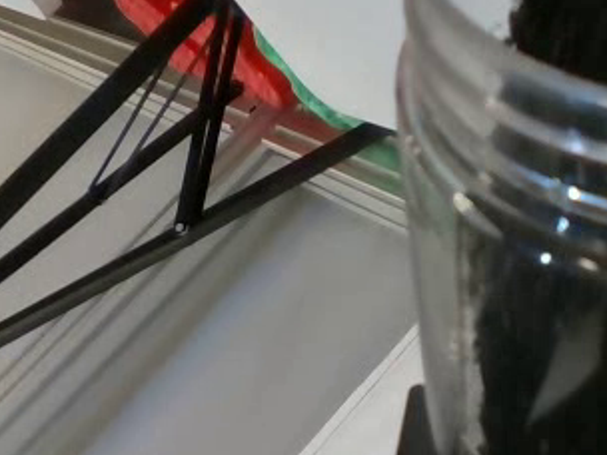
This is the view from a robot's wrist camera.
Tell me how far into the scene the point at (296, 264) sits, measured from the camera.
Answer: about 106 centimeters
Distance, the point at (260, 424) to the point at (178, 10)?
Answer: about 32 centimeters
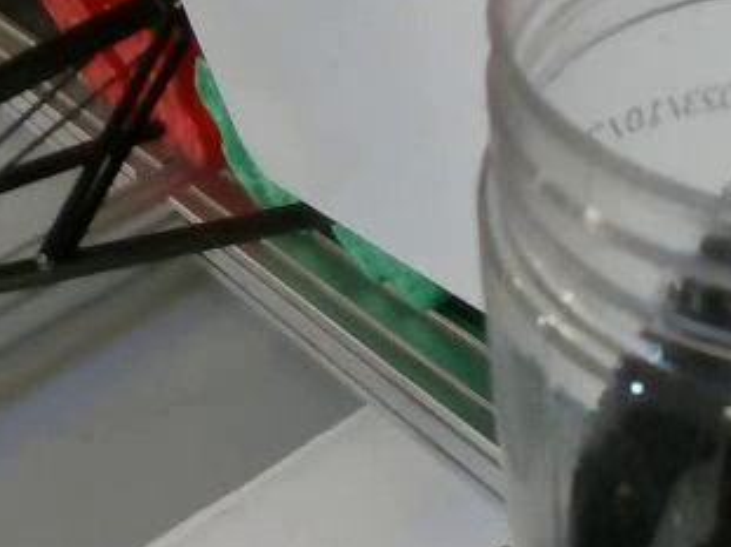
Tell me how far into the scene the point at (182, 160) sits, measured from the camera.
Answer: about 112 centimeters
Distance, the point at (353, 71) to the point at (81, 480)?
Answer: about 44 centimeters
